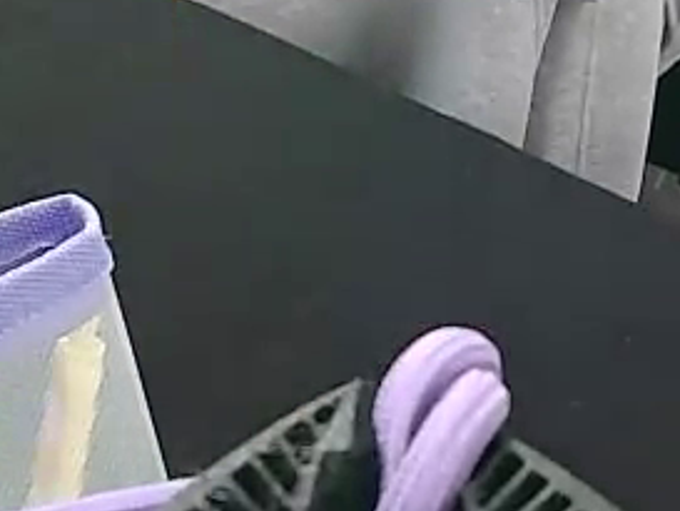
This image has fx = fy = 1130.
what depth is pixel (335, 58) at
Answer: 74.9 cm, roughly.
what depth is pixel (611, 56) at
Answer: 71.8 cm, roughly.
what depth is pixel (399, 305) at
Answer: 51.8 cm, roughly.
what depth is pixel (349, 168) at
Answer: 58.8 cm, roughly.
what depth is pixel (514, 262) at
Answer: 55.3 cm, roughly.
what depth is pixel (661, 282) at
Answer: 56.0 cm, roughly.
